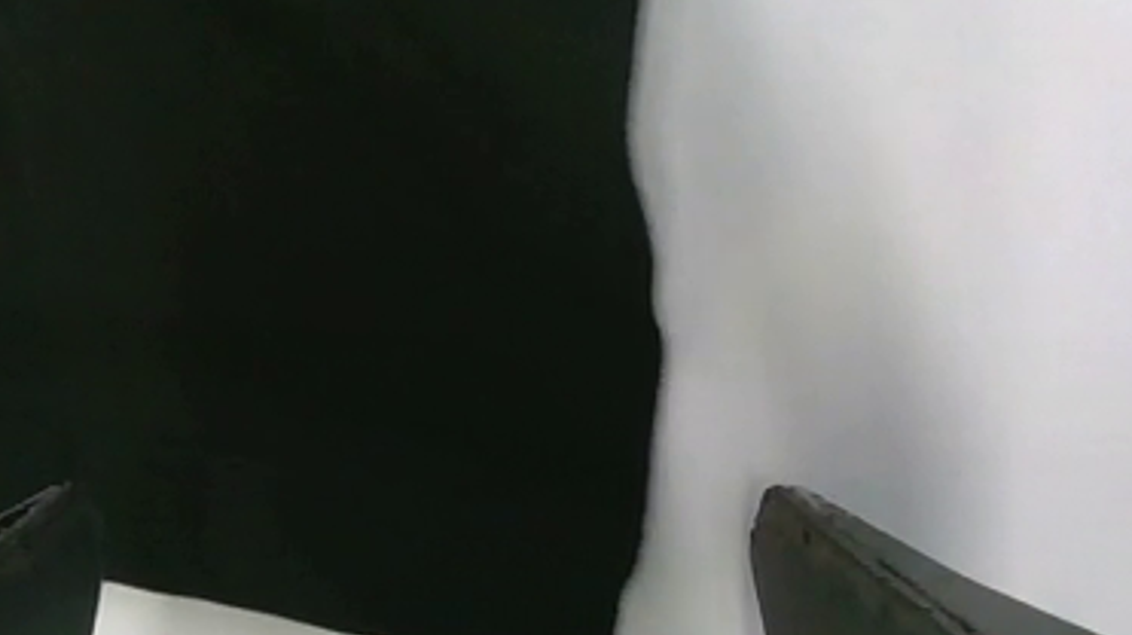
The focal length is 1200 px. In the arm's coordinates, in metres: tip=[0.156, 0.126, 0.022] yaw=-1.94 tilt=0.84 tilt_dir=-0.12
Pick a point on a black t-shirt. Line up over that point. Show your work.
Black t-shirt: at (13, 68)
Going straight down, the gripper lands at: (439, 517)
Gap right in the picture ≈ -0.059 m
Gap up in the picture ≈ 0.060 m
Picture right, in the arm's axes = (cos(yaw), sin(yaw)) = (cos(-1.94), sin(-1.94)) = (-0.361, -0.933)
Picture up, in the arm's axes = (-sin(yaw), cos(yaw)) = (0.933, -0.361)
Move = gap right × picture right + gap up × picture up = -0.059 × (-0.361, -0.933) + 0.060 × (0.933, -0.361) = (0.077, 0.033) m
New position = tip + move = (0.156, 0.126) + (0.077, 0.033) = (0.233, 0.159) m
Length of the move = √(0.077² + 0.033²) = 0.084 m
Lined up to begin with (within 0.02 m)? 0.084 ≥ 0.02, so no
